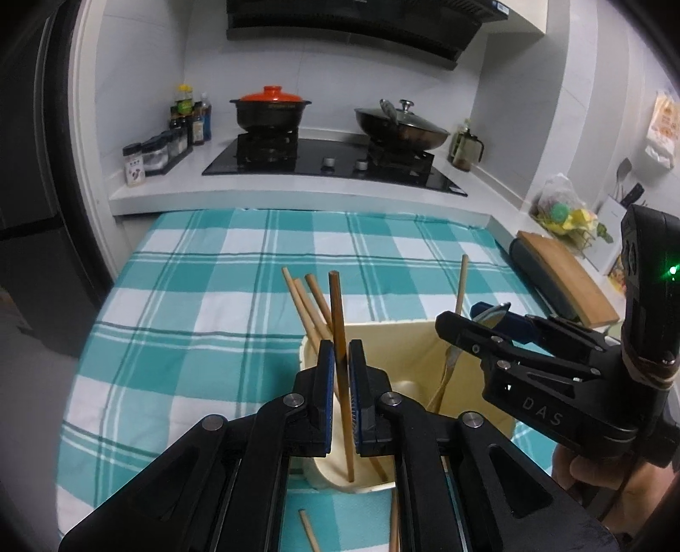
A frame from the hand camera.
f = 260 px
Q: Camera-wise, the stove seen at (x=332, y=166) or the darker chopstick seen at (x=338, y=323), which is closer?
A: Pretty sure it's the darker chopstick.
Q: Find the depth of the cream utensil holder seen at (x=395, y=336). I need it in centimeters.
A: That's 22.3cm.
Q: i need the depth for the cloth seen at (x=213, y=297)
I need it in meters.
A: Roughly 0.362m from the viewpoint.
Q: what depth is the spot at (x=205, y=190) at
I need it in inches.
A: That's 20.0in.
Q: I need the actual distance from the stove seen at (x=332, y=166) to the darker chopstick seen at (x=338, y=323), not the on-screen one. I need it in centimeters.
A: approx 61.8cm
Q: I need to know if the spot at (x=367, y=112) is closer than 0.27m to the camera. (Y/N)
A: N
